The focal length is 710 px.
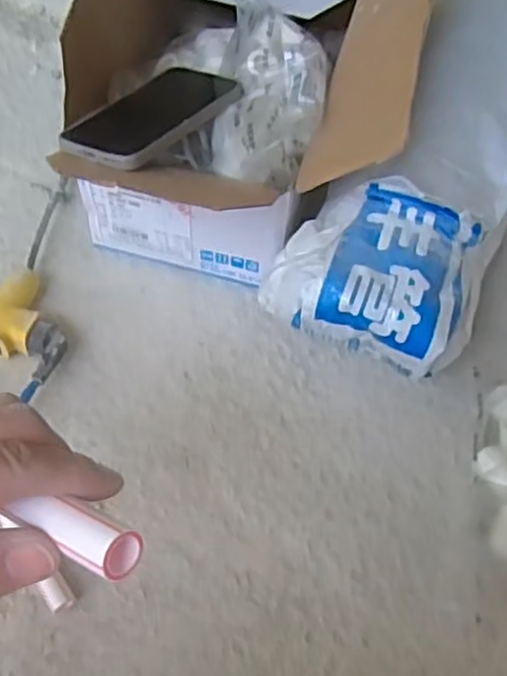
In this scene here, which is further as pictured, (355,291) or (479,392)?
(479,392)

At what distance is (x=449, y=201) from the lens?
24.96 inches

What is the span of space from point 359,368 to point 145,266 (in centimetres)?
23.9

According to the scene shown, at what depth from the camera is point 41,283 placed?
70.5 centimetres

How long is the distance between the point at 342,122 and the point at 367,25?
0.113 m

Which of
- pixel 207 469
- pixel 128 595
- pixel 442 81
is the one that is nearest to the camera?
pixel 128 595

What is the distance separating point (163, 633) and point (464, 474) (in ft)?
0.950

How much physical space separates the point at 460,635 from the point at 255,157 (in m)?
0.407

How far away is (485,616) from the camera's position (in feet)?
1.838

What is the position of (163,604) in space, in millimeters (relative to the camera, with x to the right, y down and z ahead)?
(-73, 216, 557)

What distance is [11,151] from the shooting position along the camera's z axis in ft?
2.623

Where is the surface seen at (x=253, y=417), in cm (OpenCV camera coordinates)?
(-0.1, 7.3, 64.8)

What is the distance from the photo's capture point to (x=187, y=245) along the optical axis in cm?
69.3

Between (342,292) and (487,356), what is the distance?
0.649 feet

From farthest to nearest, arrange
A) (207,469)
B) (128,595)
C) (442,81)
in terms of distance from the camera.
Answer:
(442,81), (207,469), (128,595)

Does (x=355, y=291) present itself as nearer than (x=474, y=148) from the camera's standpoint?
Yes

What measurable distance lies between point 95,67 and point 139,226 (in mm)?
145

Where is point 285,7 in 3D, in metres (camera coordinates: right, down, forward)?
(0.028, -0.311, 0.711)

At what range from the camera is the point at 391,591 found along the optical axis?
22.55 inches

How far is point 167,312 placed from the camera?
0.703 meters

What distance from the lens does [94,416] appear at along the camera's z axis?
643mm

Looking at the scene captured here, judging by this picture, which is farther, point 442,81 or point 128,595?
point 442,81

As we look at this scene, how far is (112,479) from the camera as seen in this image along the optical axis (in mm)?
280
